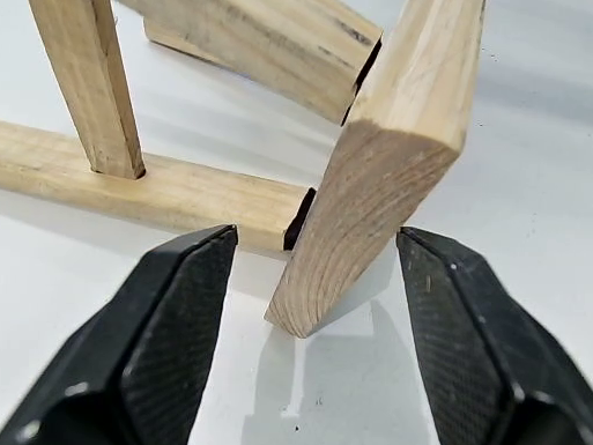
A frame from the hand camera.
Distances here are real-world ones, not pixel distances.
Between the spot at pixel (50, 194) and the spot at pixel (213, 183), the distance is 9.4 cm.
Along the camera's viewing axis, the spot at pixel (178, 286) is 6.9 cm out.
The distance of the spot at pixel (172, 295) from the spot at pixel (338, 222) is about 4.5 cm.
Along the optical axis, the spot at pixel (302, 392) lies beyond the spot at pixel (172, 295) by 9.2 cm.
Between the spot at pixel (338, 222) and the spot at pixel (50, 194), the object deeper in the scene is the spot at pixel (50, 194).
